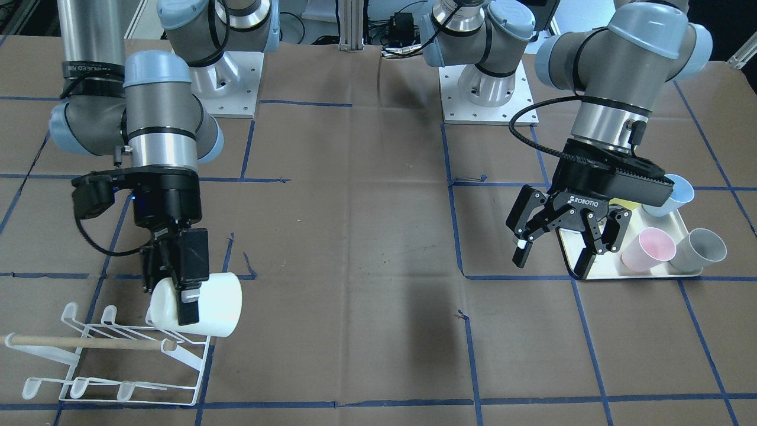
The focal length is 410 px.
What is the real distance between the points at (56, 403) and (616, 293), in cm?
107.9
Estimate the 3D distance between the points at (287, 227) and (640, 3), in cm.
71.7
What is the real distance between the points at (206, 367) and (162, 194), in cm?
41.6
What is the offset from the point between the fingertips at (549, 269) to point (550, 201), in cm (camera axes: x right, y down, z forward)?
-1.6, -8.9, -4.4
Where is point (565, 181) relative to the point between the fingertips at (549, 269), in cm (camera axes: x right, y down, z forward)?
-0.4, -11.2, -5.7
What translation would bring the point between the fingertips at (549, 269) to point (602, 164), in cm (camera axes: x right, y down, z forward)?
2.6, -13.0, -8.2
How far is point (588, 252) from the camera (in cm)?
54.3
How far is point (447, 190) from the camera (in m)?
0.978
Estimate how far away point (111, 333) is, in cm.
76.3
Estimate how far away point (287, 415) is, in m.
0.720
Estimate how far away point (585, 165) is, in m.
0.473
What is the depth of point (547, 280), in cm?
87.1
